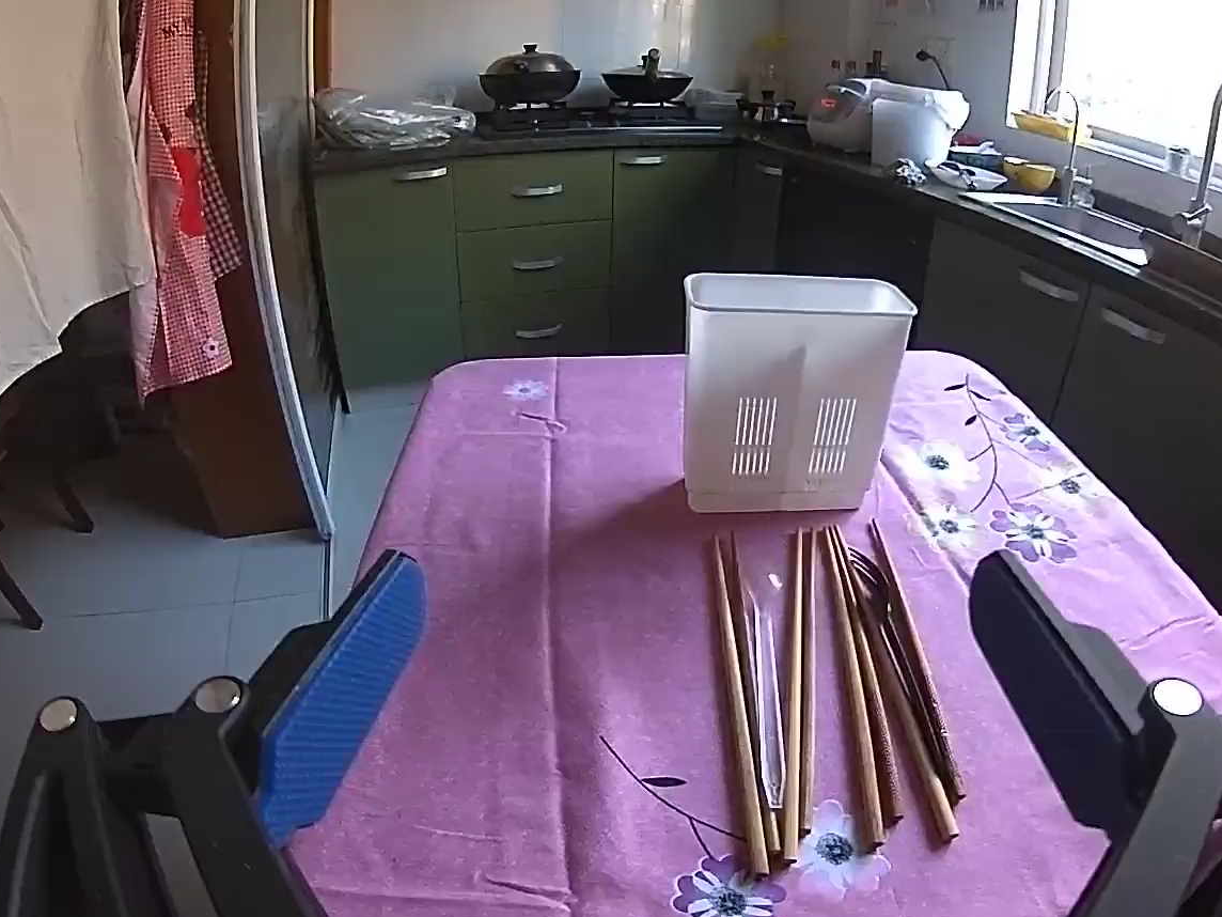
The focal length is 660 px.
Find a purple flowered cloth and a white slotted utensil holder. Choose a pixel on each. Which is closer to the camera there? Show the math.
Purple flowered cloth: at (543, 638), depth ≈ 35.1 cm
White slotted utensil holder: at (796, 389), depth ≈ 41.7 cm
Depths: 35.1 < 41.7
Closer: purple flowered cloth
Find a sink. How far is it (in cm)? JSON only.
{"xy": [1077, 216], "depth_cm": 132.5}
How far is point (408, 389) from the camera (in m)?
1.941
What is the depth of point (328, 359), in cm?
175.1
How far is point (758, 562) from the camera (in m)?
0.421
